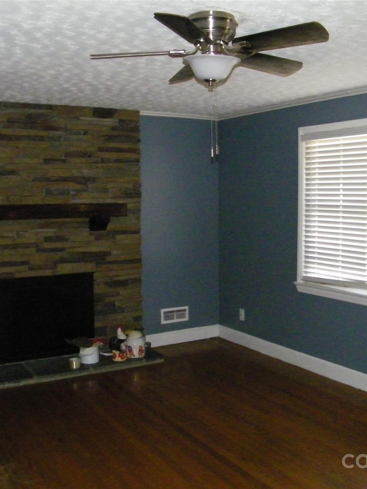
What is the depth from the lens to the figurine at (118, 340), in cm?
510.0
